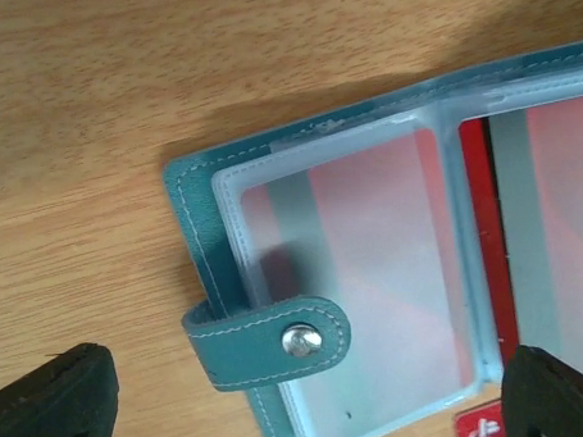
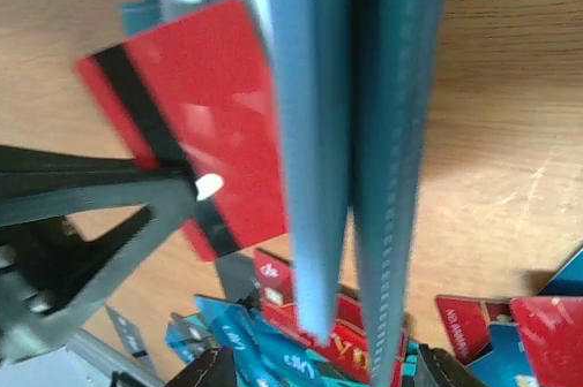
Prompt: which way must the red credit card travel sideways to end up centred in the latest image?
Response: right

